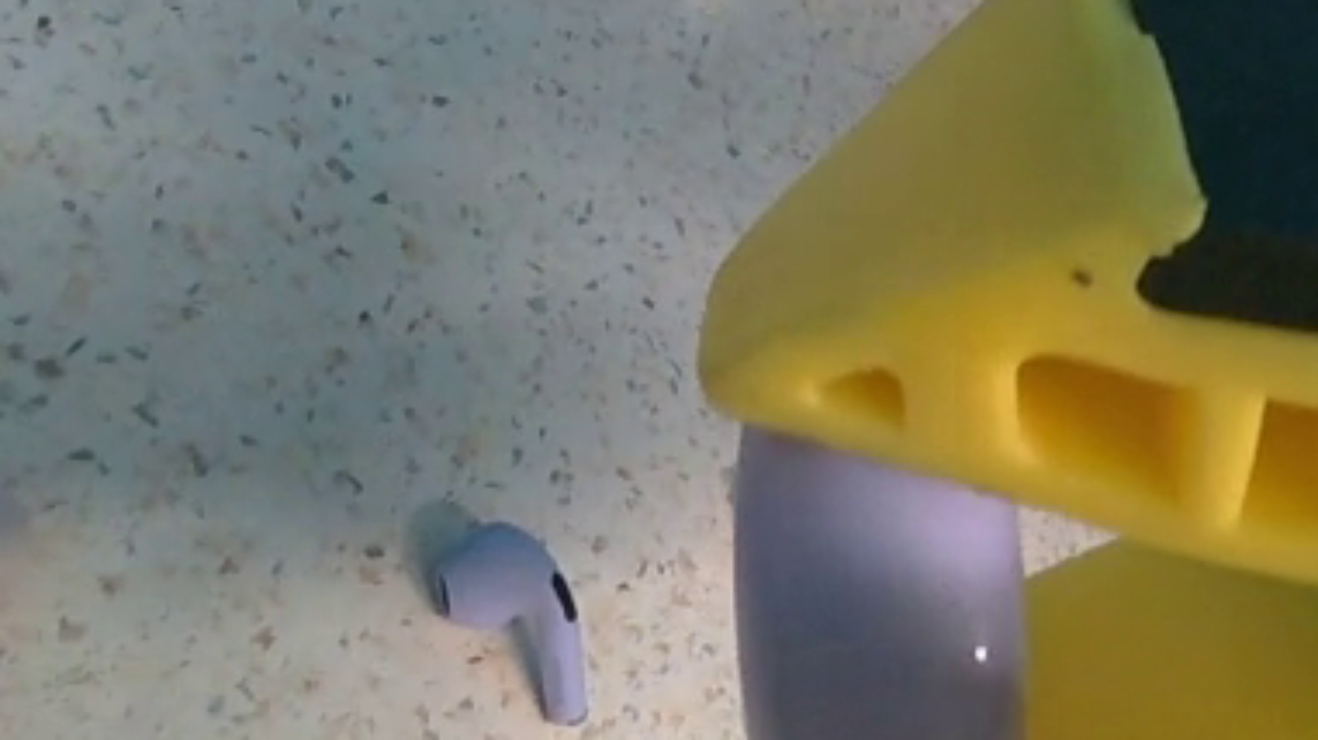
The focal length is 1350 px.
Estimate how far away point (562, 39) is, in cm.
26.5
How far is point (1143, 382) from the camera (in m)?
0.082
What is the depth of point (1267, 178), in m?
0.070
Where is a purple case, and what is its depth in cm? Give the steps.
Pixel: (880, 662)
Endpoints: (742, 665), (1025, 665)
Size in the image = 1025 − 742 = 283 px
Real size ≈ 1.9 cm
Distance from the camera = focal length × real size / size in the image = 1350 × 1.9 / 283 = 9.1 cm
